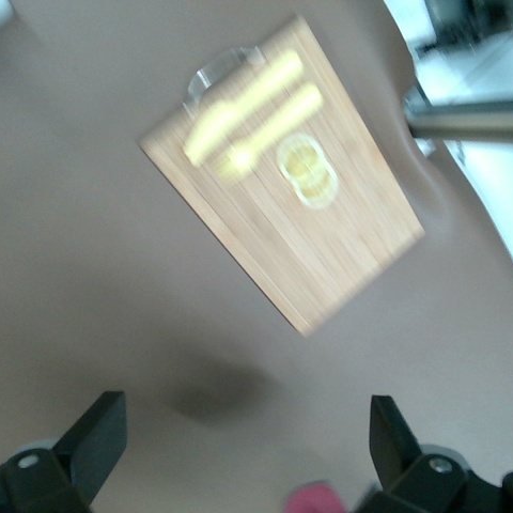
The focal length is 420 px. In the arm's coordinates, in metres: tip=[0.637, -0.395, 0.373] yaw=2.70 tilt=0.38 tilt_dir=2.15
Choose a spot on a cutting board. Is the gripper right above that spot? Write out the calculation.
Cutting board: at (282, 182)
Where the gripper would land: (165, 231)
Error right in the picture ≈ 0.146 m
Error up in the picture ≈ 0.054 m
Picture right, in the arm's axes = (cos(yaw), sin(yaw)) = (cos(2.70), sin(2.70)) = (-0.904, 0.427)
Picture up, in the arm's axes = (-sin(yaw), cos(yaw)) = (-0.427, -0.904)
Move = error right * picture right + error up * picture up = 0.146 * (-0.904, 0.427) + 0.054 * (-0.427, -0.904) = (-0.155, 0.014) m
Goal = tip + move = (0.637, -0.395) + (-0.155, 0.014) = (0.482, -0.381) m
Length of the move = sqrt((-0.155)^2 + 0.014^2) = 0.156 m
Lined up (within 0.02 m)? 0.156 >= 0.02, so no
